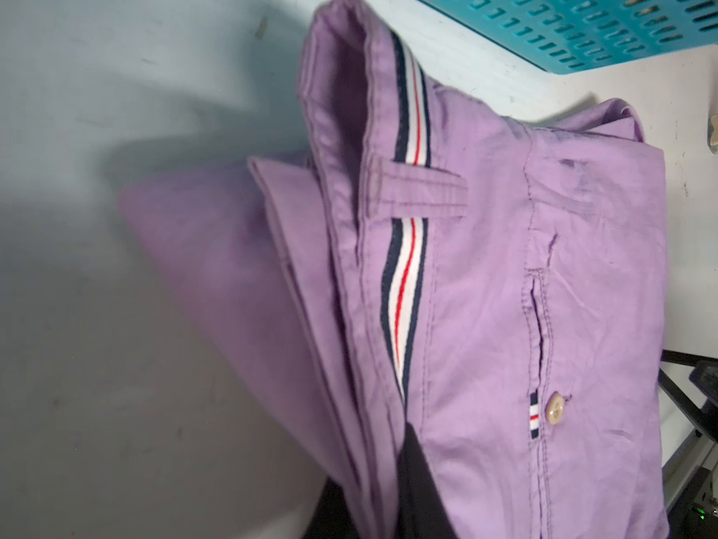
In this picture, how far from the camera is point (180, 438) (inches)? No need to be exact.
4 in
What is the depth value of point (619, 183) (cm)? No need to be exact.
18 cm
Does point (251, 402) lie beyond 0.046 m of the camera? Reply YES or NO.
YES
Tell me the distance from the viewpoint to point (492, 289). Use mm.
113 mm
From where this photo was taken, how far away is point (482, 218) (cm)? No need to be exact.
11 cm
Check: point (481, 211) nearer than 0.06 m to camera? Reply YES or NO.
NO
